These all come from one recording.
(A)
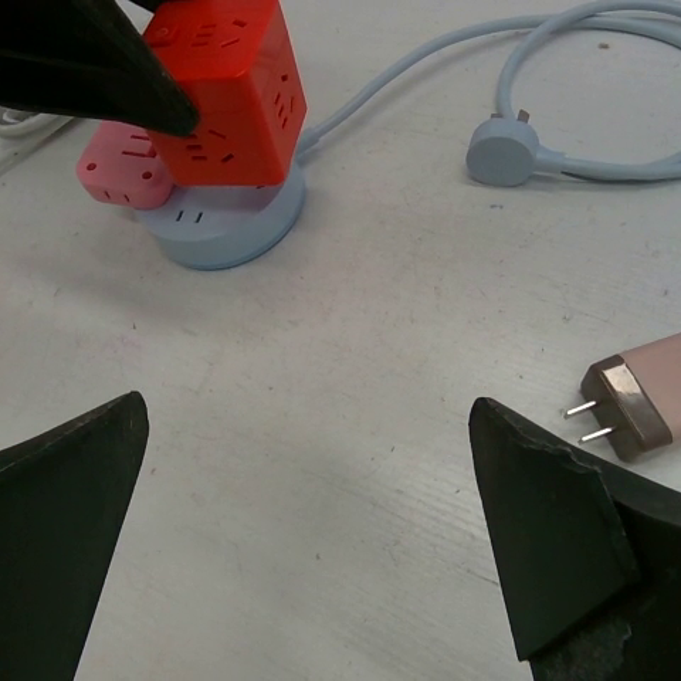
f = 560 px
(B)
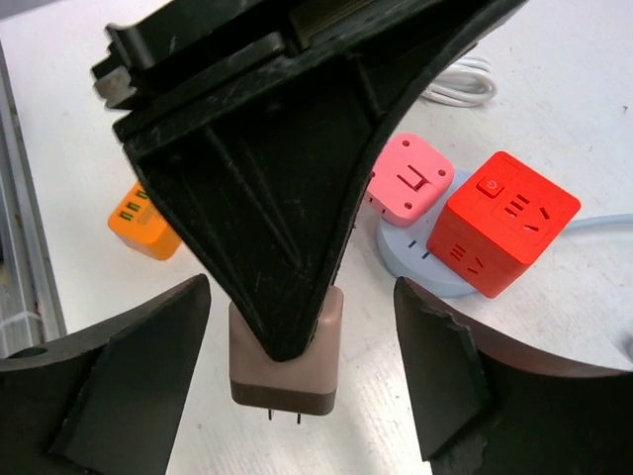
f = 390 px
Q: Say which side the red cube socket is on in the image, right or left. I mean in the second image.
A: right
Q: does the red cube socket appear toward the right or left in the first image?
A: left
